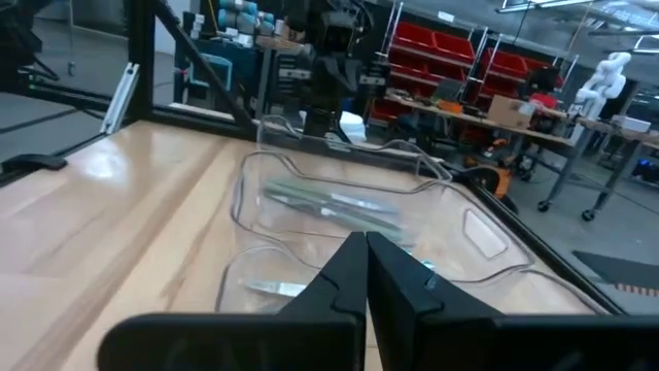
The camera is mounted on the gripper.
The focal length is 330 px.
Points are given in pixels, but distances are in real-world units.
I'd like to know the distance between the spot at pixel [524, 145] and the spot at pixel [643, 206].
96.4 inches
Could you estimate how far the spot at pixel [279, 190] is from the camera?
20.0 inches
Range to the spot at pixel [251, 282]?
12.7 inches
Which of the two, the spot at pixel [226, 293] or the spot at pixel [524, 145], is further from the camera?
the spot at pixel [524, 145]
